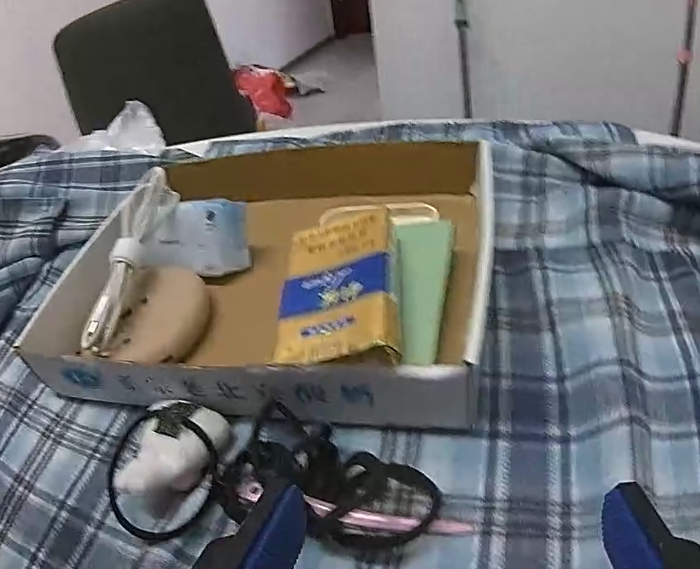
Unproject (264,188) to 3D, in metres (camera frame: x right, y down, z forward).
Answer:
(-0.062, -0.068, 0.357)

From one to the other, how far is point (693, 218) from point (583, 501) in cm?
20.9

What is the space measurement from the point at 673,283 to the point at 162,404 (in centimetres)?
26.8

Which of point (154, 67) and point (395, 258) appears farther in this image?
point (154, 67)

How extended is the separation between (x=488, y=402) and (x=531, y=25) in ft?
4.068

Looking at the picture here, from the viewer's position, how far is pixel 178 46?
98.4 centimetres

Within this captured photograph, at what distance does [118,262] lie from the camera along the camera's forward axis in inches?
10.50

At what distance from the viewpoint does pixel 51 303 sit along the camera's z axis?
26.3cm

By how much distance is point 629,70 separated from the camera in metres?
1.103

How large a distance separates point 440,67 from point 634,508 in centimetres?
138.7

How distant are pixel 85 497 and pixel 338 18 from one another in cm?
429.1

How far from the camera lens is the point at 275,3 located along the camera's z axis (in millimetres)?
3073

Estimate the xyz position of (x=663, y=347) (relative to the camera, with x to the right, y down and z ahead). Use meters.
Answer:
(0.148, 0.027, 0.209)

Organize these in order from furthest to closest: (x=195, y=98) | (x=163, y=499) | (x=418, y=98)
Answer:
1. (x=418, y=98)
2. (x=195, y=98)
3. (x=163, y=499)

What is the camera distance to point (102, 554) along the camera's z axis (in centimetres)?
18.1

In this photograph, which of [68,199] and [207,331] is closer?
[207,331]

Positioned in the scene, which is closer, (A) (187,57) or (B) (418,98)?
(A) (187,57)

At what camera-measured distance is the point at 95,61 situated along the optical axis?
92.5 centimetres

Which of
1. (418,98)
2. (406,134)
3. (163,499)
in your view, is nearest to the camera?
(163,499)

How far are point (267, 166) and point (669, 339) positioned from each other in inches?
10.71

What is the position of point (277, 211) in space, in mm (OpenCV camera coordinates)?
(-51, -51, 350)

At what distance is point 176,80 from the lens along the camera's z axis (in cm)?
102.7

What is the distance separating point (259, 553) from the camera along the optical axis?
8.4 cm
